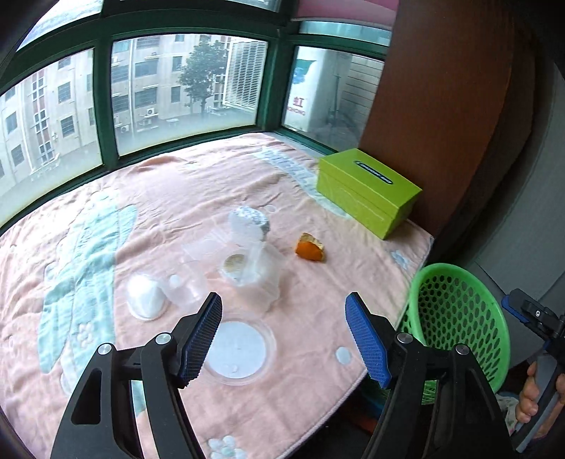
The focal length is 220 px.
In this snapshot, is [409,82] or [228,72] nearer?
[409,82]

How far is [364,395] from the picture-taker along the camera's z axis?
37.0 cm

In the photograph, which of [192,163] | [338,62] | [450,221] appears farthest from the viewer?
[338,62]

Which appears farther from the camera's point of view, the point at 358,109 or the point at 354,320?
the point at 358,109

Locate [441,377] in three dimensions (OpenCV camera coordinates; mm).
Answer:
(64, 55, 56)

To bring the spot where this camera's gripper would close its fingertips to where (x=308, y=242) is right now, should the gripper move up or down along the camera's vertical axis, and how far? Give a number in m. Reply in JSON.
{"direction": "up", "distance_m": 0.032}

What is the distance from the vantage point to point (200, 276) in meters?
0.30

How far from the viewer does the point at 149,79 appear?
41.4 centimetres

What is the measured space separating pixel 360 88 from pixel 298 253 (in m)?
1.17

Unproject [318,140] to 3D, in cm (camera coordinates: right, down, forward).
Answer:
(14.0, -38.2, 76.4)

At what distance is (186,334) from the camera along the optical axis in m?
0.08

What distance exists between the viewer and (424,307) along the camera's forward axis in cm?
38.7

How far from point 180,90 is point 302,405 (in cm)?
81.4

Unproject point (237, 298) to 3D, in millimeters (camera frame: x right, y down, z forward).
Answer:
(-61, 78, 283)

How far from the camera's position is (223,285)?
29.5cm

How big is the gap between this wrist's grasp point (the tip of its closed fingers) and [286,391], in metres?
0.15

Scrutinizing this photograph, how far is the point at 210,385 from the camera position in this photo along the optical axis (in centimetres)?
19.4

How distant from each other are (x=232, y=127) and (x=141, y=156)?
376 millimetres

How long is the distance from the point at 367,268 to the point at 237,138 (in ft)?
2.07

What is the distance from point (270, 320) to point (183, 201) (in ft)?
1.00

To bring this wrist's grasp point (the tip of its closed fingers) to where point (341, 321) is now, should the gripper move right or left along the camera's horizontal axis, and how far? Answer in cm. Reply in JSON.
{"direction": "right", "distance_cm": 8.2}

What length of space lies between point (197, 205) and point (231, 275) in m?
0.21

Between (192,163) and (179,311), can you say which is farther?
(192,163)

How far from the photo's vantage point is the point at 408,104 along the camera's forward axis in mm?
367

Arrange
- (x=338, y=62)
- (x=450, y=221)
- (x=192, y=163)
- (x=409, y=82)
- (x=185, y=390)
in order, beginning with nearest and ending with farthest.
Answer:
1. (x=185, y=390)
2. (x=409, y=82)
3. (x=450, y=221)
4. (x=192, y=163)
5. (x=338, y=62)

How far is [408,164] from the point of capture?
0.44m

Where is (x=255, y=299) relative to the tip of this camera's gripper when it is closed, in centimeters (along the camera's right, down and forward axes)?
(-3.6, 4.5, 15.6)
